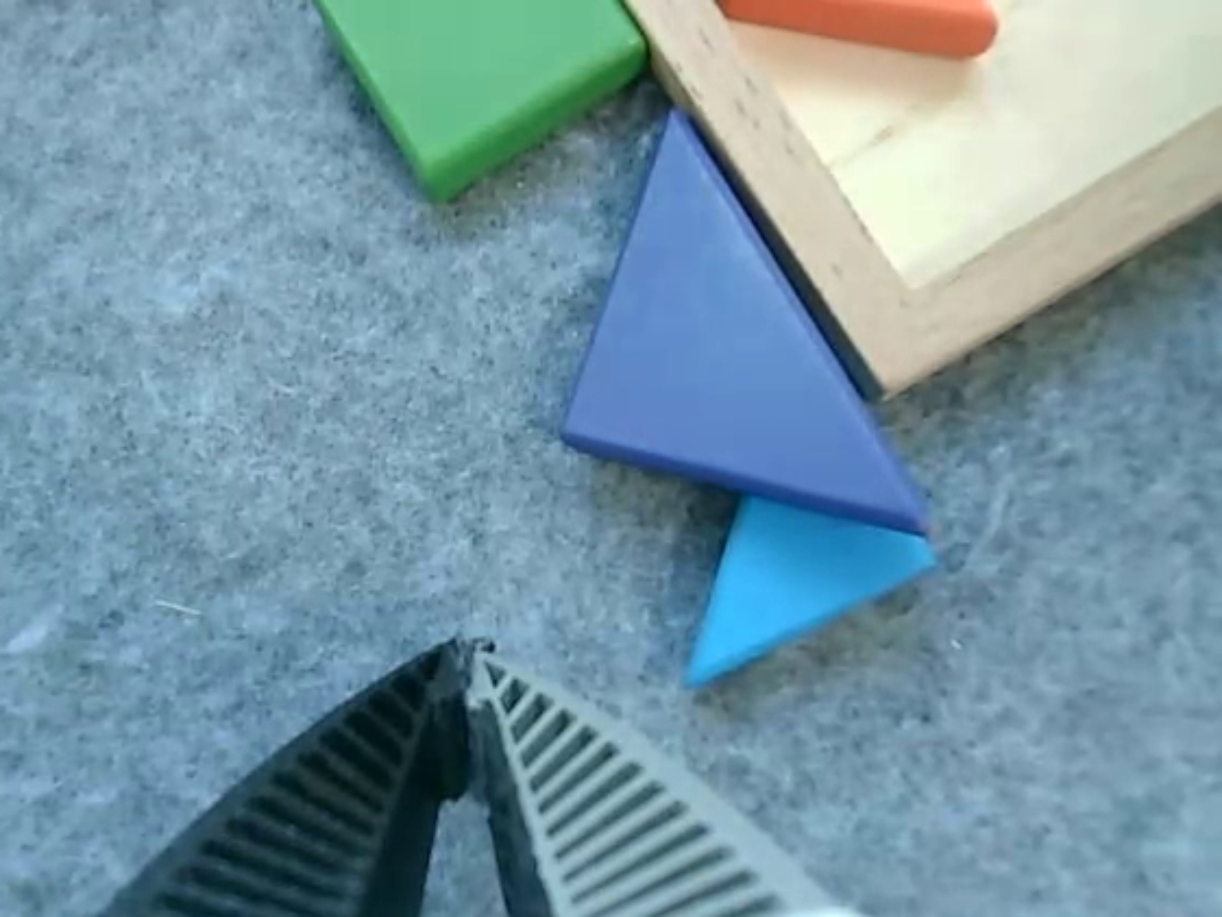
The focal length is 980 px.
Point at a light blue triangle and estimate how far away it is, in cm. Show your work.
Position in the image: (798, 565)
Edge pixels: (749, 496), (814, 625)
Size in pixels = √((814 - 749)² + (625 - 496)²) = 144 px
True size ≈ 1.8 cm
Depth = focal length · true size / size in pixels = 980 · 1.8 / 144 = 12.2 cm
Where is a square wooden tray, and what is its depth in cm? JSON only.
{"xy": [944, 197], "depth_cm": 12.9}
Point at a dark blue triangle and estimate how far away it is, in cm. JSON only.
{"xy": [711, 380], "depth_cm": 12.1}
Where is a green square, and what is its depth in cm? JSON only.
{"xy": [469, 81], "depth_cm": 13.4}
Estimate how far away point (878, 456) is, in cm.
11.1
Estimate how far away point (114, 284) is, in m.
0.15
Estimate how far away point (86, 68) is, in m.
0.15
